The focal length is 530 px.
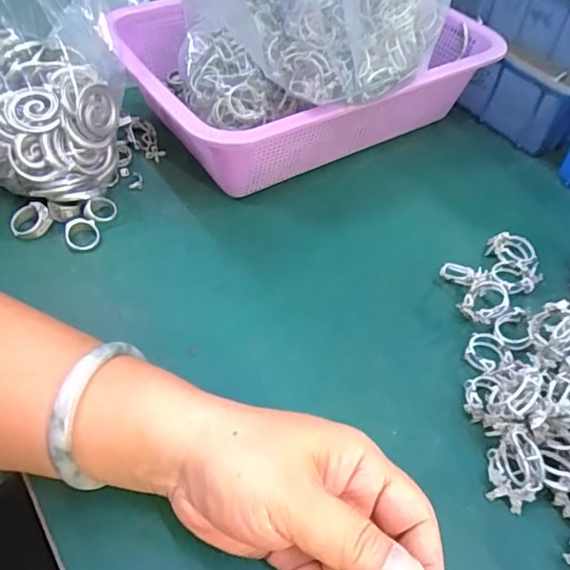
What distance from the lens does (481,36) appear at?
461 millimetres

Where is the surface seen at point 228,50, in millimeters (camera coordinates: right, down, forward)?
(-43, -178, 390)

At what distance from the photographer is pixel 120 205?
40.6 centimetres

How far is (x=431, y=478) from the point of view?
0.943ft

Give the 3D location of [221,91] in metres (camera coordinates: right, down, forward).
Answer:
(-0.047, -0.144, 0.383)

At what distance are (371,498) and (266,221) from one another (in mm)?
233

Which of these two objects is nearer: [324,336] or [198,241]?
[324,336]

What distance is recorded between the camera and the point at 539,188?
45.3cm

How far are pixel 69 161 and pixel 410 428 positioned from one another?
289 mm

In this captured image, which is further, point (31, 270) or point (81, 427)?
point (31, 270)

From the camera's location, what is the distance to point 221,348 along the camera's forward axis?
1.088 feet

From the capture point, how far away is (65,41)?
39.5 cm

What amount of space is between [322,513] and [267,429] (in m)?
0.038

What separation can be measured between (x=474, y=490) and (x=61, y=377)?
8.54 inches

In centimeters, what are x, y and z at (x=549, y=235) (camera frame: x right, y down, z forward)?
(20.7, -4.0, 41.5)

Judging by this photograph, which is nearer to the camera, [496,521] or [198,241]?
[496,521]

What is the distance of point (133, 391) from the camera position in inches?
9.24

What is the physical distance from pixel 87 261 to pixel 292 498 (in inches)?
9.39

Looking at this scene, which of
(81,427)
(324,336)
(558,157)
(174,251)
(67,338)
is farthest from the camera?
(558,157)

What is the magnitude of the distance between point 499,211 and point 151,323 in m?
0.288

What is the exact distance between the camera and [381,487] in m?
0.220

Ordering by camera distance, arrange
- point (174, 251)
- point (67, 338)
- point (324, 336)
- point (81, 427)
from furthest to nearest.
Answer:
point (174, 251)
point (324, 336)
point (67, 338)
point (81, 427)

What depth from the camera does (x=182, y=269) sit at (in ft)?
1.208
